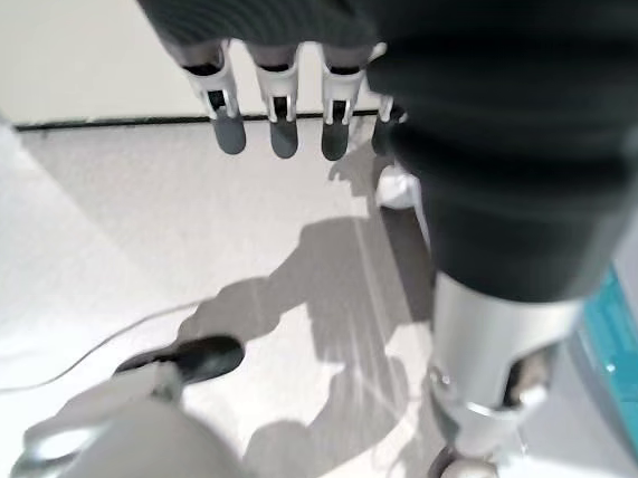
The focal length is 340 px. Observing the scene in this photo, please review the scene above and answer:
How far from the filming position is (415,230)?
0.757m

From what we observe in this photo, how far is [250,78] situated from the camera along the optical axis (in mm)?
646

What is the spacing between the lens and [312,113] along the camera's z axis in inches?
30.32

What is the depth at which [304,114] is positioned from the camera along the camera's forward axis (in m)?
0.770

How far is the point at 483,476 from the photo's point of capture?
0.574m
